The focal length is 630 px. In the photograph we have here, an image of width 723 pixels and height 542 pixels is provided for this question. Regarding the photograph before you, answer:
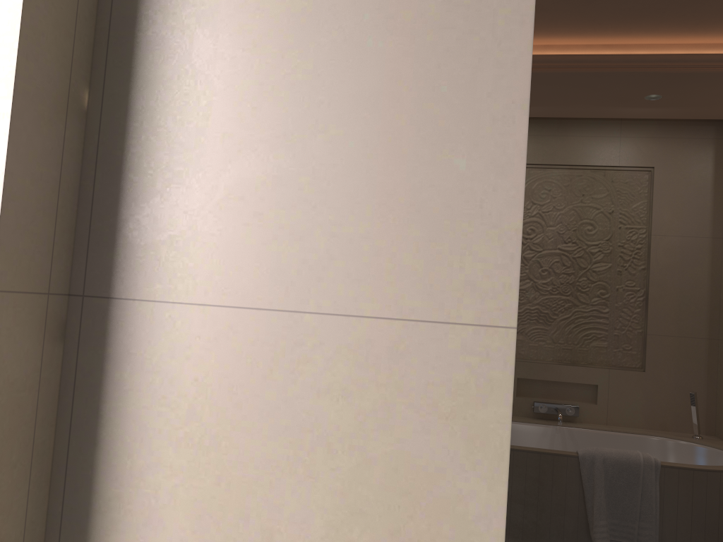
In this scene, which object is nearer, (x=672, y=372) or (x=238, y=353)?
(x=238, y=353)

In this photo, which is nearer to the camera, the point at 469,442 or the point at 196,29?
the point at 469,442

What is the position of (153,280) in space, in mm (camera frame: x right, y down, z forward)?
(-222, 10, 670)

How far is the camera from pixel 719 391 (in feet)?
12.7

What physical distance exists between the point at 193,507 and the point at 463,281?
360mm

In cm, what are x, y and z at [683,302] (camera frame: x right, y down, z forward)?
(204, 20, 398)

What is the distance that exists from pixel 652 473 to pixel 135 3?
9.94 feet

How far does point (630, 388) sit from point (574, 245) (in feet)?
3.23

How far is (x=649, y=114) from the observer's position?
3.89 metres

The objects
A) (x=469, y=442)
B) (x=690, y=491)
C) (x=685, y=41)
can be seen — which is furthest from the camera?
(x=685, y=41)

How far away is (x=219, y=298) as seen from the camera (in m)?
0.65

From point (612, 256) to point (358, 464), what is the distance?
3.86 m

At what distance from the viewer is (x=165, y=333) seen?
0.66m

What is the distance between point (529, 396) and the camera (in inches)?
163

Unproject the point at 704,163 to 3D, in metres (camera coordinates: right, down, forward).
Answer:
(2.20, -0.69, 4.01)

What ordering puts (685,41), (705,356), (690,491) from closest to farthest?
(690,491) → (685,41) → (705,356)

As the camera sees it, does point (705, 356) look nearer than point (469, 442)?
No

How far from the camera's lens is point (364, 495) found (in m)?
0.61

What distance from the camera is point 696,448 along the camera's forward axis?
3.64m

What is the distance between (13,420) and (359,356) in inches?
13.6

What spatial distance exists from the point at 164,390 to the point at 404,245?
0.29 meters

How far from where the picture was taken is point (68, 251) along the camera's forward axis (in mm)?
681

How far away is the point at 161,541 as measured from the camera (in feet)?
2.12
